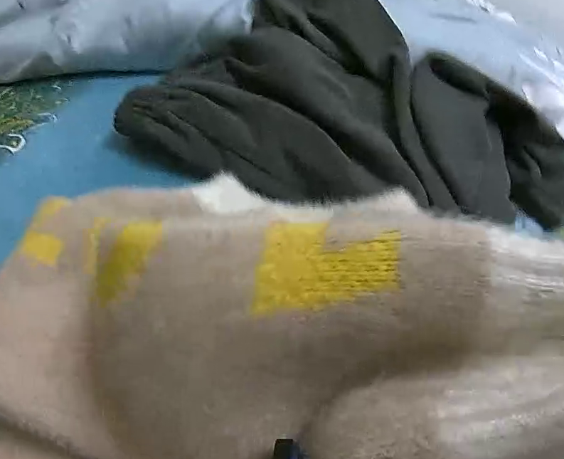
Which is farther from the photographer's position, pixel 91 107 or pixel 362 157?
pixel 91 107

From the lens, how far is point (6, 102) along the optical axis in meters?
0.426

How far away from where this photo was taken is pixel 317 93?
38.4 centimetres

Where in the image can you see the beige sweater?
(194, 351)

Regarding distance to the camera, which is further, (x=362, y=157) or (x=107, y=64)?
(x=107, y=64)

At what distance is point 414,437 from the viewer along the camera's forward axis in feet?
0.304

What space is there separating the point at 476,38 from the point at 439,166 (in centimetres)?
39.1

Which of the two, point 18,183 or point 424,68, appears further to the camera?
point 424,68

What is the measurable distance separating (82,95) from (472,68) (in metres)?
0.419

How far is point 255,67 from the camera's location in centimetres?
39.5

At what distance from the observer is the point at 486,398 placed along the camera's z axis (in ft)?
0.315

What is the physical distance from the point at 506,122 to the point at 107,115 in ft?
1.346

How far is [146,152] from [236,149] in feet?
0.292

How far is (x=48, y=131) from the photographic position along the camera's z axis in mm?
391

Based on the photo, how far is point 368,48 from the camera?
1.396ft

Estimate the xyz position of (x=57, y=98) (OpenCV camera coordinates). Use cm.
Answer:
(-25.1, -16.2, 43.7)

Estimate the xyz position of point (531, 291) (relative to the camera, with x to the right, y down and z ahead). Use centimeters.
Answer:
(6.2, 1.3, 9.6)

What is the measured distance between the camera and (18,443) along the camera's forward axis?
18.3 centimetres
